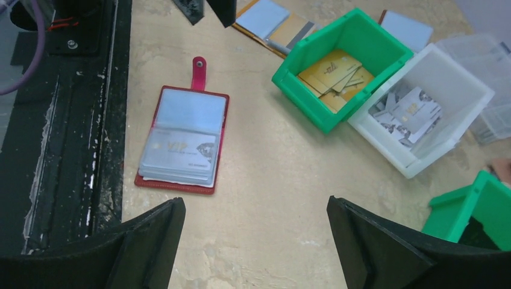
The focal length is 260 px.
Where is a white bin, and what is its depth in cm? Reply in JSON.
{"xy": [431, 72], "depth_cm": 41.9}
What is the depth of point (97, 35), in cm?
41.7
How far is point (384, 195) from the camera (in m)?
0.38
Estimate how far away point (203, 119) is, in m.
0.38
